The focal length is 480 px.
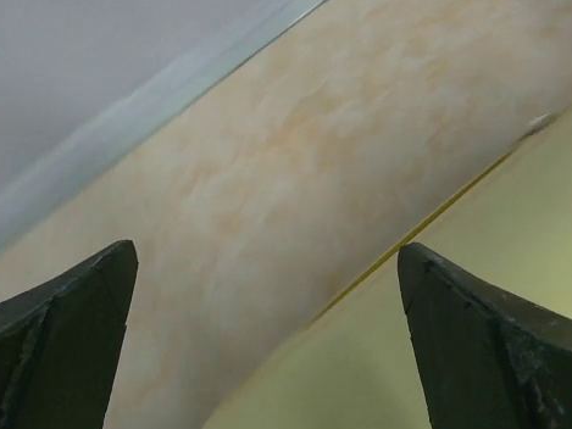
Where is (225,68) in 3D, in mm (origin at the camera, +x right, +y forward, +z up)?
(-59, 453, 141)

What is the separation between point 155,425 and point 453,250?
0.973 feet

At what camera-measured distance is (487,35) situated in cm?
42.6

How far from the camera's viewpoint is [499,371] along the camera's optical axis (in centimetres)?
8.7

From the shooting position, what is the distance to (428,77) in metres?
0.42

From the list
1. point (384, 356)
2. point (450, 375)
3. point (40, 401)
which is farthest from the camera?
point (384, 356)

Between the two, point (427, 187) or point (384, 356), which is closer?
point (384, 356)

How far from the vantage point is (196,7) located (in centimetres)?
40.9

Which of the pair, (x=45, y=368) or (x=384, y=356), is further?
(x=384, y=356)

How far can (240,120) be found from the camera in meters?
0.44

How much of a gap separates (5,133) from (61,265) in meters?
0.13

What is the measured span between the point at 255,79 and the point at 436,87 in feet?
0.54

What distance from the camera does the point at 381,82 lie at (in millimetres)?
429

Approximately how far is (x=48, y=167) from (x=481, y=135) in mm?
393

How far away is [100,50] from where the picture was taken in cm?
37.7

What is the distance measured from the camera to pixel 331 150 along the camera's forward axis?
0.42m

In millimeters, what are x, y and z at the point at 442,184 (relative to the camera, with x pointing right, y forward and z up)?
(130, 401, 25)

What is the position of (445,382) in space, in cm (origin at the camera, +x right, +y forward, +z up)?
(3.7, 11.3, -3.9)

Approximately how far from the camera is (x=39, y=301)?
95 mm

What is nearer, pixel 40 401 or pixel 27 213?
pixel 40 401

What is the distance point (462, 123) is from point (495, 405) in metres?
0.36

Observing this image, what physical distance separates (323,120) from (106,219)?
0.718 ft

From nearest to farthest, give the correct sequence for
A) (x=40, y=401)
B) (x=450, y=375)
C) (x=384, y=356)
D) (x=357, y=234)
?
1. (x=40, y=401)
2. (x=450, y=375)
3. (x=384, y=356)
4. (x=357, y=234)
